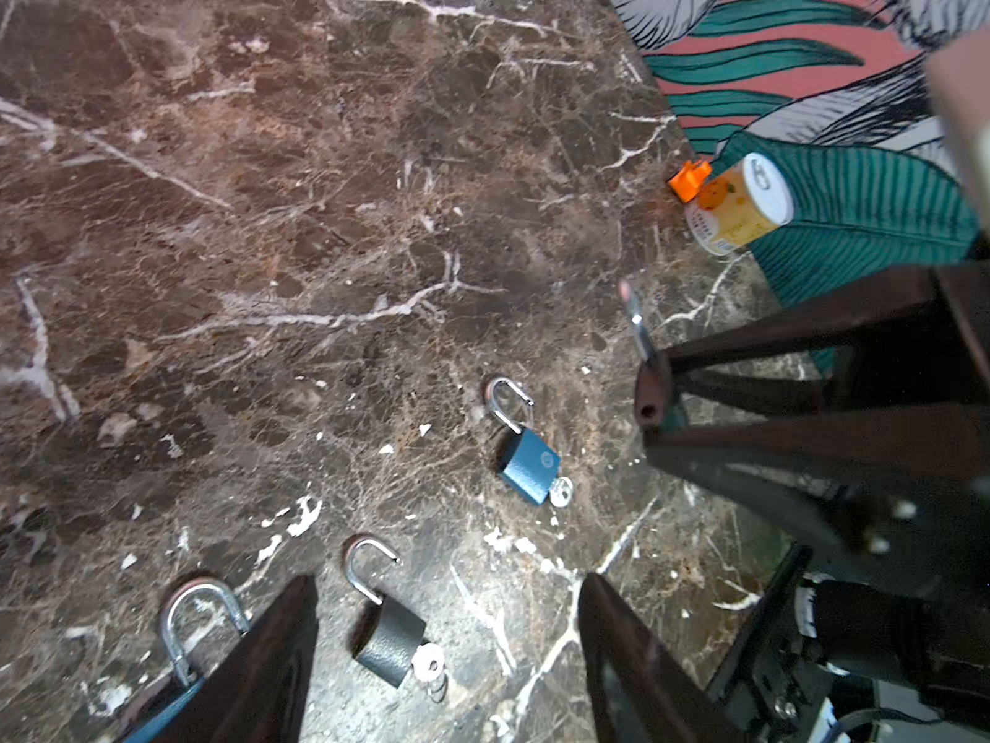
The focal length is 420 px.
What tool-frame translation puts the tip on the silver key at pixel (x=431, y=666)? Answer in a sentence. In the end effector's own frame, reaching the silver key at pixel (x=431, y=666) takes a move of 0.00 m left, 0.16 m down and 0.07 m forward.
